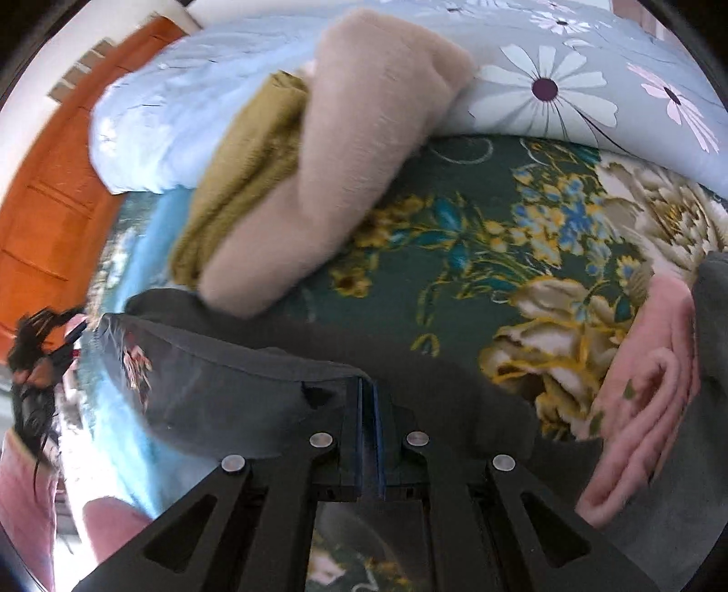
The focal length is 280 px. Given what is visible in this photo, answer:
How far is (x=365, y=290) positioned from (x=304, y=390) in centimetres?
12.8

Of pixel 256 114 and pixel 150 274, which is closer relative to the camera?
pixel 256 114

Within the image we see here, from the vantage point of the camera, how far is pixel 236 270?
231 millimetres

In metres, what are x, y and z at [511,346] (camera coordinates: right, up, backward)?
(0.107, -0.024, -0.180)

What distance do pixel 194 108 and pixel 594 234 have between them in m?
0.806

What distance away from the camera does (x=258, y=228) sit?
0.239 metres

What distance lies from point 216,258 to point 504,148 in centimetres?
31.1

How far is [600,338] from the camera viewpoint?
15.0cm

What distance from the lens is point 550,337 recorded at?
169 mm

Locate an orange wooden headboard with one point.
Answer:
[59,196]

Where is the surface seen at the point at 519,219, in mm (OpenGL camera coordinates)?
(133, 79, -201)

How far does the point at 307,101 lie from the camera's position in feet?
0.699

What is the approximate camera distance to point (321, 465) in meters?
0.072

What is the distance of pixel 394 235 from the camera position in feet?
0.800

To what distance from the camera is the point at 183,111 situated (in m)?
0.460

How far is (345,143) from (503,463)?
0.218 metres

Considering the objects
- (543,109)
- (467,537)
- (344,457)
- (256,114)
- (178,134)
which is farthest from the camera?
(178,134)
